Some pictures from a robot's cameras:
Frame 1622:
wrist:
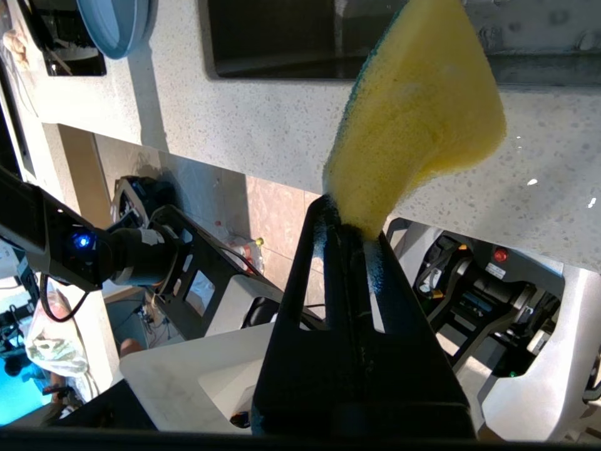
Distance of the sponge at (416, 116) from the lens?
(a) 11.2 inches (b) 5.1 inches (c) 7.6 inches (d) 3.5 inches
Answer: (b)
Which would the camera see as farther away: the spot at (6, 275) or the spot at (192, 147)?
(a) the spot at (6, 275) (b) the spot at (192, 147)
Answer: (a)
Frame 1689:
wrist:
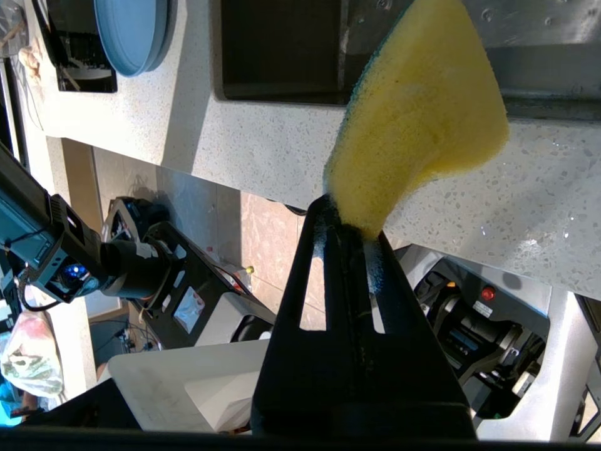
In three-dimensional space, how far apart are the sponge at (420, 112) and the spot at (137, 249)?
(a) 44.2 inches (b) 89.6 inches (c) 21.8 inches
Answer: (c)
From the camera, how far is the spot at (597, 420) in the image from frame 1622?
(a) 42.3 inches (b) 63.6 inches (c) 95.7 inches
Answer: (a)
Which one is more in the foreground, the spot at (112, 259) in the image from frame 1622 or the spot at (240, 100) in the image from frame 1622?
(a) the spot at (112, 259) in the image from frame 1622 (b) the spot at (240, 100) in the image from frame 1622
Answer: (b)
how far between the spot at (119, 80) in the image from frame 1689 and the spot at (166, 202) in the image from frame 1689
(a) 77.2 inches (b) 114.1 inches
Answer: (a)
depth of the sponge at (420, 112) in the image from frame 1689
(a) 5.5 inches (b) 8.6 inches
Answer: (a)
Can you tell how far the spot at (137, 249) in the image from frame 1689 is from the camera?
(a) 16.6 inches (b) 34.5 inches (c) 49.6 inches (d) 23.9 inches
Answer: (d)
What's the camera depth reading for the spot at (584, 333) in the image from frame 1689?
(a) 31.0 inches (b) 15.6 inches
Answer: (a)
